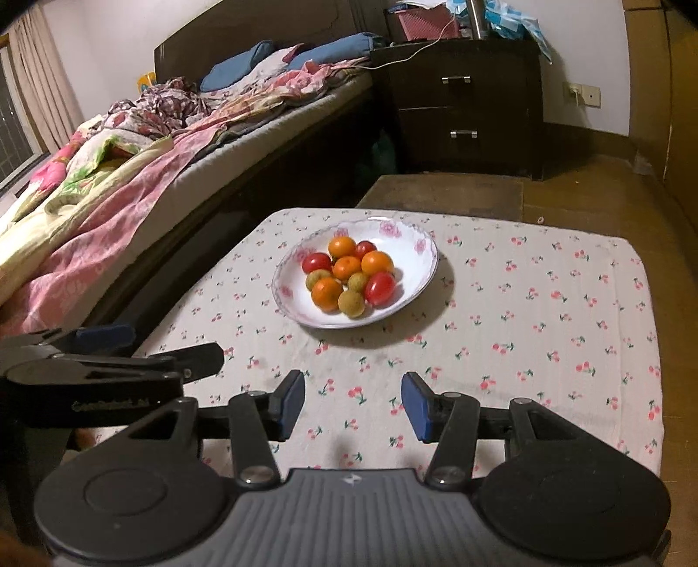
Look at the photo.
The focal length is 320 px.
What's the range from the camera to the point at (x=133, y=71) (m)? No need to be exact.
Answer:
1.53 m
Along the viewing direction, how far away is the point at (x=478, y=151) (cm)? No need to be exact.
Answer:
98 cm
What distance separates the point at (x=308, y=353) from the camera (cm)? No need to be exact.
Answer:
32 cm
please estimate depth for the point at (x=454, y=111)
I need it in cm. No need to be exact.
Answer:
90 cm
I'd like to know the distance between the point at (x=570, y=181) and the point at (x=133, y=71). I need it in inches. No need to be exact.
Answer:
111 in
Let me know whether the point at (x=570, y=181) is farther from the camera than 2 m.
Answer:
Nope
